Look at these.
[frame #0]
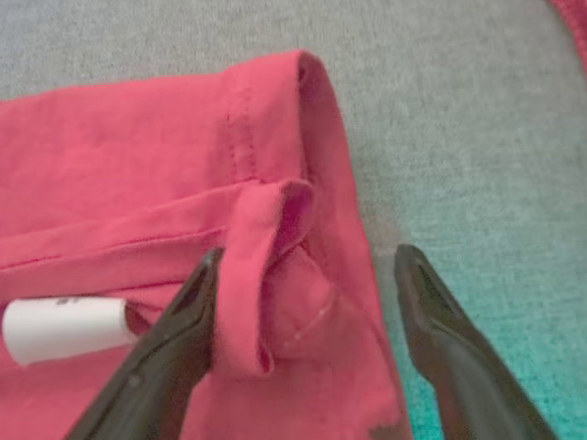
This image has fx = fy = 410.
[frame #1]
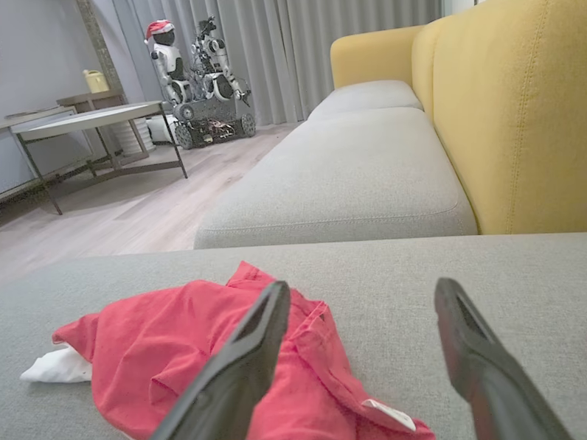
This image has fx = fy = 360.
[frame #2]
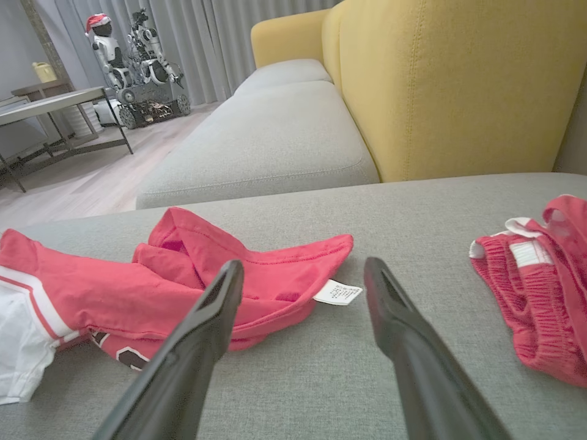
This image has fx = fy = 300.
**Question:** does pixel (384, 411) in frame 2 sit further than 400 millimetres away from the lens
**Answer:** No

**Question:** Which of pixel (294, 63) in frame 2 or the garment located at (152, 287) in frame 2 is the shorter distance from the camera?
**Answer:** the garment located at (152, 287) in frame 2

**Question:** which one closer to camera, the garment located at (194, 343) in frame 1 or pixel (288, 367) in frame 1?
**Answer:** pixel (288, 367) in frame 1

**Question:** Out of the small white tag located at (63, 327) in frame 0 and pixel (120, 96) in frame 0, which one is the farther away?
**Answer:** Pixel (120, 96) in frame 0 is more distant.

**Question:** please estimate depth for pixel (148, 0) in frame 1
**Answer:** That's 3784 millimetres.

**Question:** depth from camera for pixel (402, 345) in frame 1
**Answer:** I'd say 280 millimetres.

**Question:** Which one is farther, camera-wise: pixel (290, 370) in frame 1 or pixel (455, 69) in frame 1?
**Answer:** It's pixel (455, 69) in frame 1.

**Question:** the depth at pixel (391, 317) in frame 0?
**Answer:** 97 millimetres from the camera.

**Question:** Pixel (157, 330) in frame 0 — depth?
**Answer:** Roughly 80 millimetres from the viewpoint.

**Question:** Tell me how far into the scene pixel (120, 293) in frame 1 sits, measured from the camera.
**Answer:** 476 millimetres from the camera.

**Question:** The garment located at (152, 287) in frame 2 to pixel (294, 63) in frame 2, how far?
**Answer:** Best guess: 2477 millimetres.

